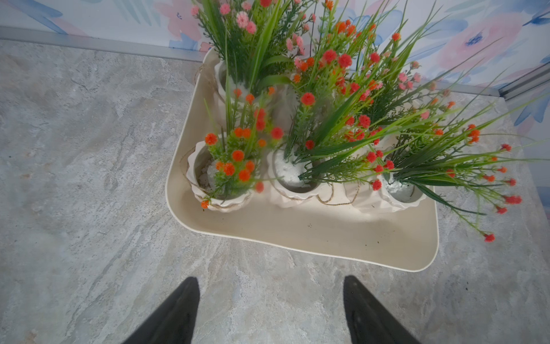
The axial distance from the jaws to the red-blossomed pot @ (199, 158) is 14.8 cm.
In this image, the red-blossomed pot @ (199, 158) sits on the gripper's left.
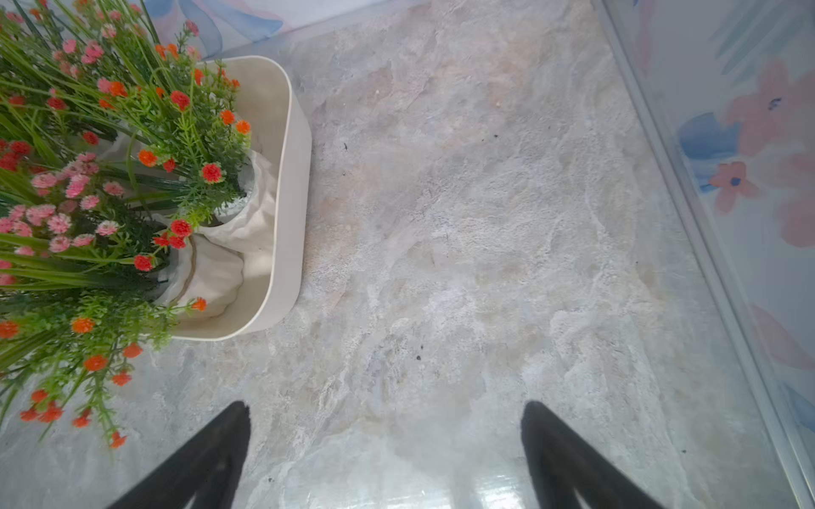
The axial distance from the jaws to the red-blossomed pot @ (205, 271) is 17.2 cm.
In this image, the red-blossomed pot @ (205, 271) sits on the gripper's left.
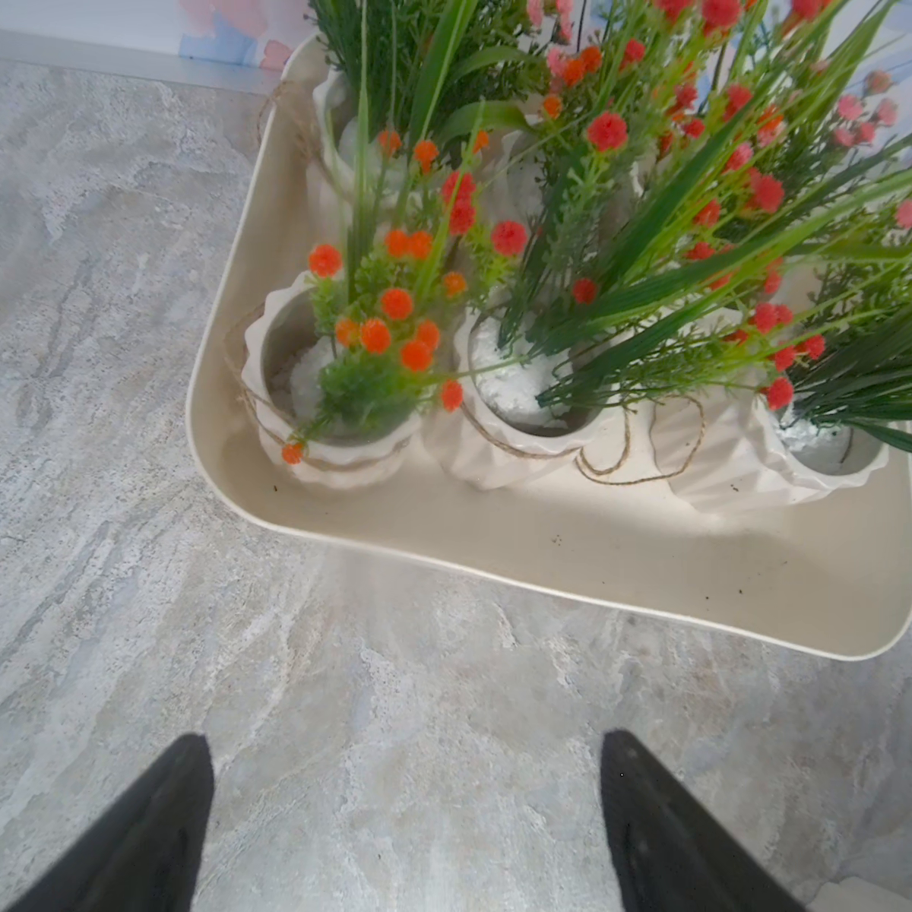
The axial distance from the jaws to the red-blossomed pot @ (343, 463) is 12.8 cm.
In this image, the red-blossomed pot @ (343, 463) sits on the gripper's left.
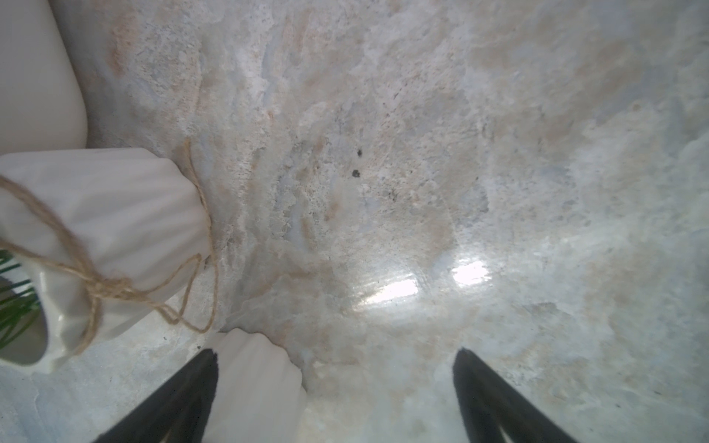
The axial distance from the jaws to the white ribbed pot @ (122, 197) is 4.2 cm.
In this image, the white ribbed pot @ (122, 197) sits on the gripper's left.
